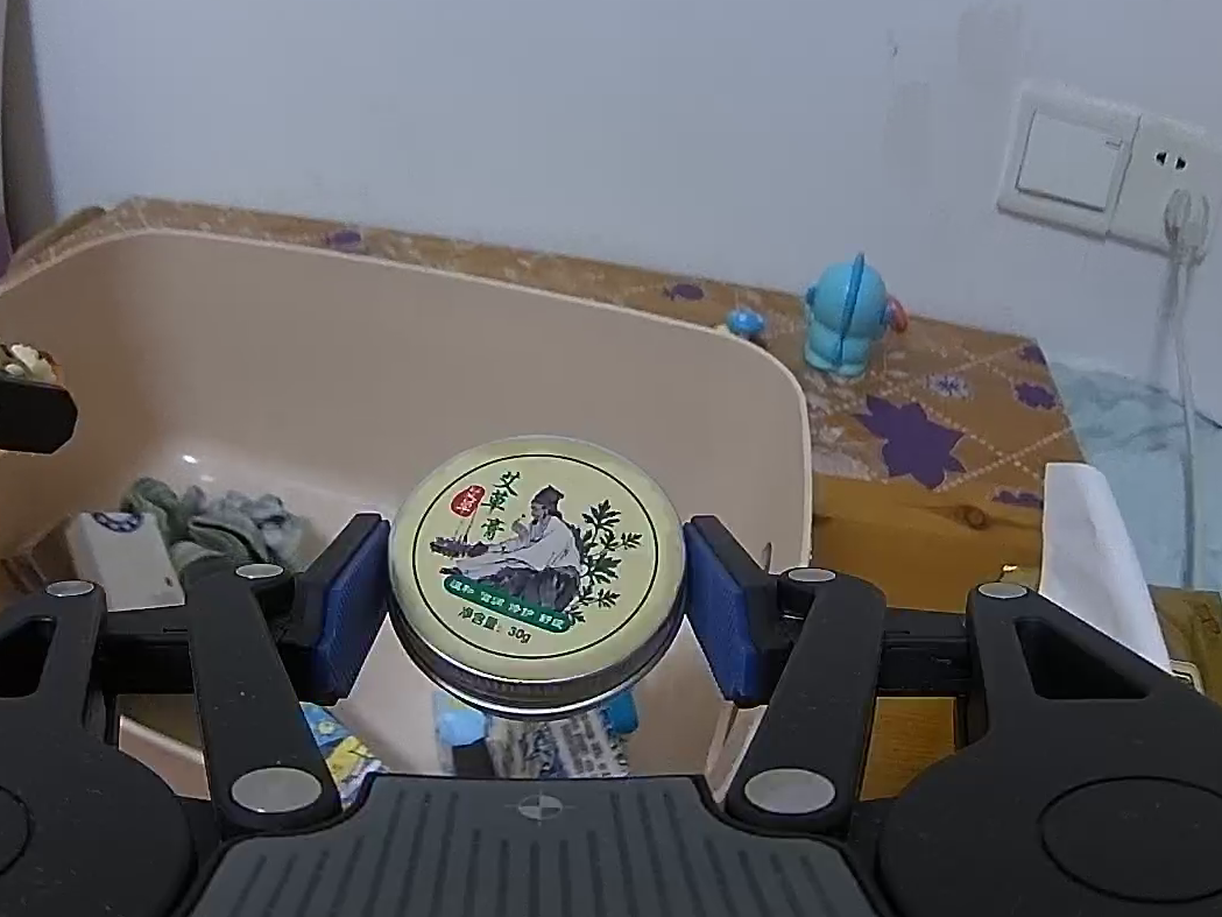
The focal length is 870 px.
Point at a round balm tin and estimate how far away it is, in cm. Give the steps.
Location: (536, 555)
Endpoints: (390, 576), (683, 576)
Apparent size = 683 - 390 = 293 px
Actual size ≈ 4.3 cm
Depth = focal length · actual size / apparent size = 870 · 4.3 / 293 = 12.8 cm
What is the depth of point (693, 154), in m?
0.58
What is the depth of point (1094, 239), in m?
0.53
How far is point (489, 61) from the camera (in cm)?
57.8
